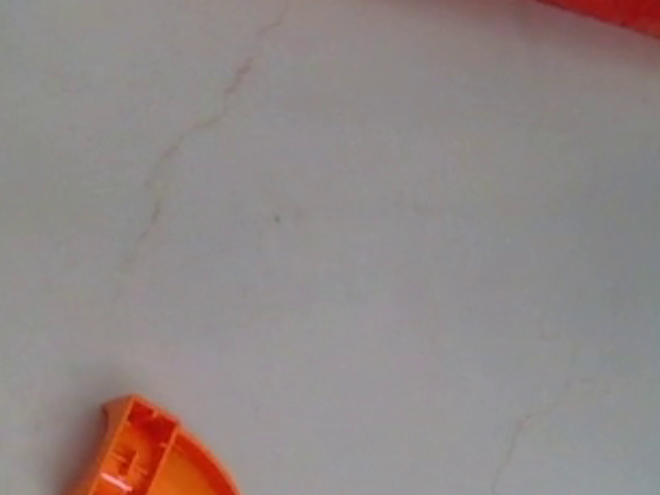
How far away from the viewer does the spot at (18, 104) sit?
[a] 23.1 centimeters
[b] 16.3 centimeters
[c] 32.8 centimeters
a
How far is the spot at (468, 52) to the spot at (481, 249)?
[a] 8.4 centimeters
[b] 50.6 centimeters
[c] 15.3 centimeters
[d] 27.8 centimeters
a
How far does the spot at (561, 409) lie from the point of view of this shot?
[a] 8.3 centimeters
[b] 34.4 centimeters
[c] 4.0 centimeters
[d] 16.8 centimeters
b
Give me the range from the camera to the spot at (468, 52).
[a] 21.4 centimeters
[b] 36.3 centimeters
b
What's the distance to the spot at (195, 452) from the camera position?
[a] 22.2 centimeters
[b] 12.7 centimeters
a
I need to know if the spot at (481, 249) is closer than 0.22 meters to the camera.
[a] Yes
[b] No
b
